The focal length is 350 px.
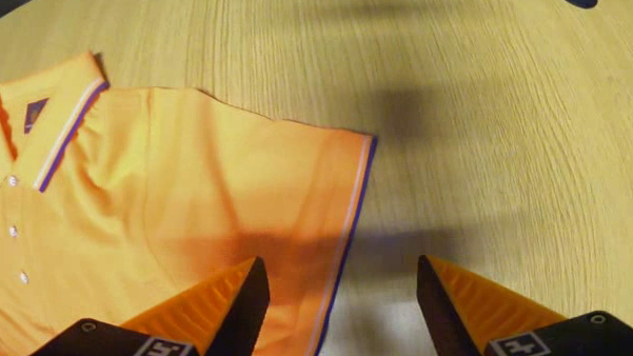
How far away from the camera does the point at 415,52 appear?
195mm

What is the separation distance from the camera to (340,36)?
0.203 metres

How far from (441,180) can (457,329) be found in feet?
0.339

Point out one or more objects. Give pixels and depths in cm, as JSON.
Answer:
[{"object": "orange polo", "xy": [154, 208], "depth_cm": 18.7}, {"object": "desk", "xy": [501, 134], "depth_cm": 17.8}]

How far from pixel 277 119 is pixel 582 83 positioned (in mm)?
214

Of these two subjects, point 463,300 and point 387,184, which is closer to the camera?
point 463,300

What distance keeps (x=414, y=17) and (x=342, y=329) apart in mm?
226

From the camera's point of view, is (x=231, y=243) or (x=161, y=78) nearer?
(x=231, y=243)

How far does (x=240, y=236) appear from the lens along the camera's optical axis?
18.0cm

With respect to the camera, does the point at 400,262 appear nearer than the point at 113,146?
Yes

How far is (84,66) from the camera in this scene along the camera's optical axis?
8.24 inches

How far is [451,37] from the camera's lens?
0.636ft

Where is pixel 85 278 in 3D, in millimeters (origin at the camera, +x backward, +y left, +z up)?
(-180, 153, -85)

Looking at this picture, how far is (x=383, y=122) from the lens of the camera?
188 mm

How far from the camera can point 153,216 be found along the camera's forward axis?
186 millimetres

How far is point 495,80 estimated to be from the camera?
185 mm

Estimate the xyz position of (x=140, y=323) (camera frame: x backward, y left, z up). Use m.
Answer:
(-0.094, 0.059, -0.059)

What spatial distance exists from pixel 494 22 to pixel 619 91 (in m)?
0.119
